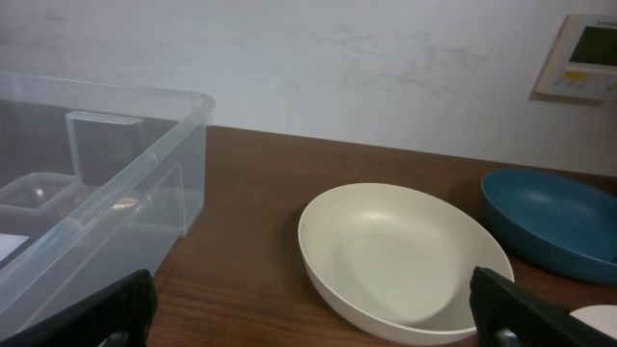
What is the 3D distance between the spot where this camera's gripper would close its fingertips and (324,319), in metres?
0.205

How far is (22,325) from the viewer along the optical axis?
142 millimetres

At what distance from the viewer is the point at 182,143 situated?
11.05 inches

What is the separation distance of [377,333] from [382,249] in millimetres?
127

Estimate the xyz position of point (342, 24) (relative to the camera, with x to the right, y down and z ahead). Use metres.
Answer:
(0.062, -0.247, 0.520)

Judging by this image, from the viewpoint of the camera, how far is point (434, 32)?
50.7 cm

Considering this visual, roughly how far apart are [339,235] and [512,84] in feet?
1.380

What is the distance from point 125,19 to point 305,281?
1.848 ft

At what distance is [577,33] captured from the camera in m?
0.471

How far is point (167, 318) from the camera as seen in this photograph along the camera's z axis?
26.3 cm

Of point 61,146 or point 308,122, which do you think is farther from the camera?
point 308,122

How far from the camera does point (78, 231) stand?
15.7cm

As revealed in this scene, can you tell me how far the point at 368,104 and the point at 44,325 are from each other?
56.5 cm

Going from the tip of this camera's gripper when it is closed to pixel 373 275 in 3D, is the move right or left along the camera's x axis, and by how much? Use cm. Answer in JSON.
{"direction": "right", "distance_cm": 7.1}

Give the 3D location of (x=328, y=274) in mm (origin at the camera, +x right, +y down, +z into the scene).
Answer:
(23, 103, 317)

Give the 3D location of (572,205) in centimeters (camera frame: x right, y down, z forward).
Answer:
(38.6, 4.8, 44.9)

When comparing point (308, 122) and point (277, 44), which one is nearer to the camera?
point (277, 44)

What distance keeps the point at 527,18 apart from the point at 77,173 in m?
0.690

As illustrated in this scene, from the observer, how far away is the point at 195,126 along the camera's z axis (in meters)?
0.302

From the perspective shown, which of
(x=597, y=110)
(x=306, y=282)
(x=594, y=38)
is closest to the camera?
(x=306, y=282)

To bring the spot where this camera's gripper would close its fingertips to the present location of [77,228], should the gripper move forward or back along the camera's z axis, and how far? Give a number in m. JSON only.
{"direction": "forward", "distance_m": 0.063}

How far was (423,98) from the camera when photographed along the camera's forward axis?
1.840 ft

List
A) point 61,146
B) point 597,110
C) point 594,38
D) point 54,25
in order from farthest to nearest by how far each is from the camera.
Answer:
point 54,25, point 597,110, point 594,38, point 61,146

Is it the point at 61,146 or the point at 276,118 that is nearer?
the point at 61,146

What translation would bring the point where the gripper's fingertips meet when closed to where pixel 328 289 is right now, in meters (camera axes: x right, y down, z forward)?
(0.018, 0.058, 0.152)

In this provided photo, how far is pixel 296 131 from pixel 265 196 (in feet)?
0.737

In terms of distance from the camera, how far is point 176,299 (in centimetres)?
28.0
